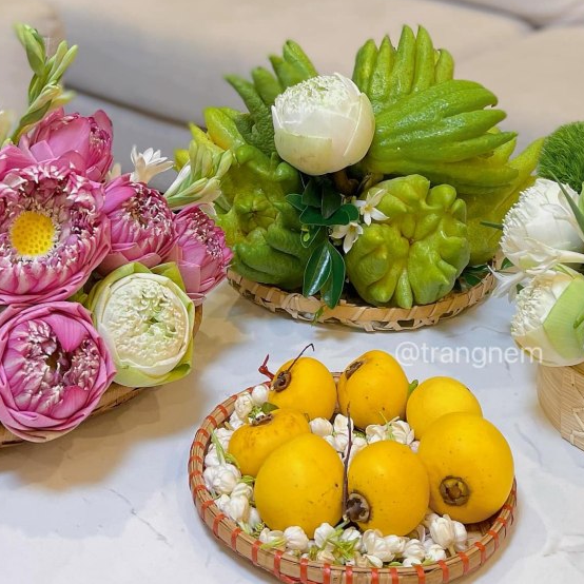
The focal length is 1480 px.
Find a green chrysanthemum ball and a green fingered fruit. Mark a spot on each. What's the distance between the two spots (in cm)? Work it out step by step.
Green chrysanthemum ball: pixel (577, 152), depth ≈ 124.6 cm
Green fingered fruit: pixel (256, 205), depth ≈ 133.6 cm
Offset across the image ≈ 27.7 cm
Depth offset = 133.6 − 124.6 = 9.0 cm
Distance = √(offset across the image² + depth offset²) = √(27.7² + 9.0²) = 29.1 cm
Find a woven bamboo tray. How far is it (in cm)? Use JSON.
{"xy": [362, 311], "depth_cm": 133.4}
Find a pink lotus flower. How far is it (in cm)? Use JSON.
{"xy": [27, 229], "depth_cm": 113.9}
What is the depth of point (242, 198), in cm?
134.6
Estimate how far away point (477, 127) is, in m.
1.30
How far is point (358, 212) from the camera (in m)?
1.31
